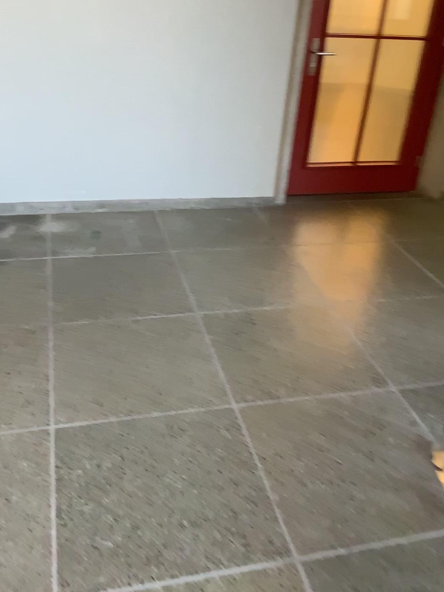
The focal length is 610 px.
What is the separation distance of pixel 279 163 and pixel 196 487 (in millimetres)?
2574

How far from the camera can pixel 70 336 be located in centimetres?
269

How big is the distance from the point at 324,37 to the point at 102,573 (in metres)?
3.40

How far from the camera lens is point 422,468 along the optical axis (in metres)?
2.18

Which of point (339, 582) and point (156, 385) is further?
point (156, 385)

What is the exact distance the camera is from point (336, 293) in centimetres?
320

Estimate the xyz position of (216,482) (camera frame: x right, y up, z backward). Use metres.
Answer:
(-0.02, -0.62, -2.05)

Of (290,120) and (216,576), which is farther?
(290,120)

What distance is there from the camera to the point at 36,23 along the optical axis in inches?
129

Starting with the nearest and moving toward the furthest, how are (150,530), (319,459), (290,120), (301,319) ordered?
(150,530)
(319,459)
(301,319)
(290,120)

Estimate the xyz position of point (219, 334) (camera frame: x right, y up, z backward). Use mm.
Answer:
(-12, -174, -2797)

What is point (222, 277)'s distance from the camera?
3.27 metres

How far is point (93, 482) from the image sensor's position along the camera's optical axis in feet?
6.56

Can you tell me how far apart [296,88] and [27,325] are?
228 centimetres

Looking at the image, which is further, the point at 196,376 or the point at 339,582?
the point at 196,376

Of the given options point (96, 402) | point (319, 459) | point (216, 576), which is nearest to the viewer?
point (216, 576)

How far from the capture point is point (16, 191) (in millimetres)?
3748

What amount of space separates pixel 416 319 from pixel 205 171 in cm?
172

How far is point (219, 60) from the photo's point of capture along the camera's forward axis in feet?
11.9

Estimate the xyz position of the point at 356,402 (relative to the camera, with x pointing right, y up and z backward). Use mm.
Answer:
(535, -423, -2448)

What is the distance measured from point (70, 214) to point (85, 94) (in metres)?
0.74

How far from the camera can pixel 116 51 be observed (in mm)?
3454

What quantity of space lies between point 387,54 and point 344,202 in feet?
3.39
